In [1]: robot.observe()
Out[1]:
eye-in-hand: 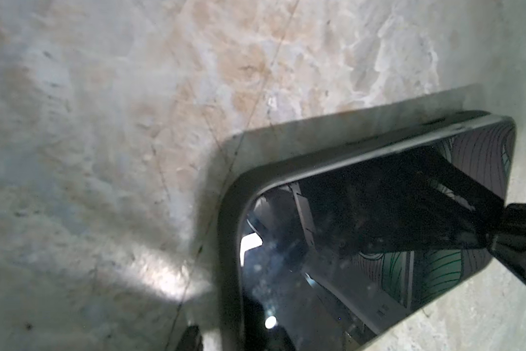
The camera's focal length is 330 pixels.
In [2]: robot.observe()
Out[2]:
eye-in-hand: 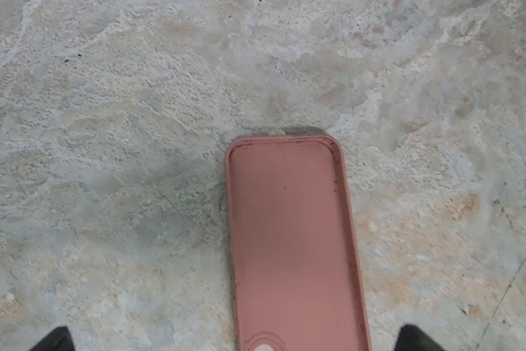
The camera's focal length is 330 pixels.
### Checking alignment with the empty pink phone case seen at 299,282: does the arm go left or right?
Right.

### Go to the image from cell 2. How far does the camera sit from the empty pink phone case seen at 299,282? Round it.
Approximately 19 centimeters.

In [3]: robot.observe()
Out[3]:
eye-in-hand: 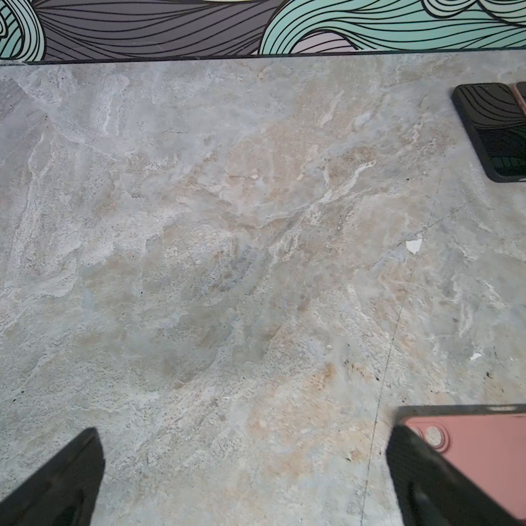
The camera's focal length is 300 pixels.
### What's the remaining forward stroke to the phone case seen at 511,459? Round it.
Approximately 8 centimeters.

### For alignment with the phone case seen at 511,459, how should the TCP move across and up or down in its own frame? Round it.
Right 22 centimeters and down 14 centimeters.

